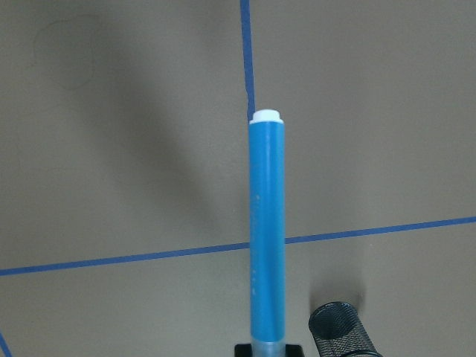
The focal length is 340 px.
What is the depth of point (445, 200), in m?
0.467
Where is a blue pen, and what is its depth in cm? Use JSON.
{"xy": [266, 126], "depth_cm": 14.0}
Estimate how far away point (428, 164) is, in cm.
44.4
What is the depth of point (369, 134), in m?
0.424
